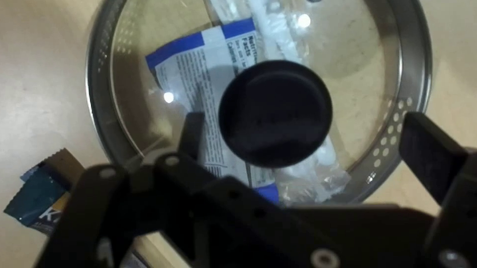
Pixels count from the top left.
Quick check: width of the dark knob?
5.4 cm
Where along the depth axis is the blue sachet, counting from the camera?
22.4 cm
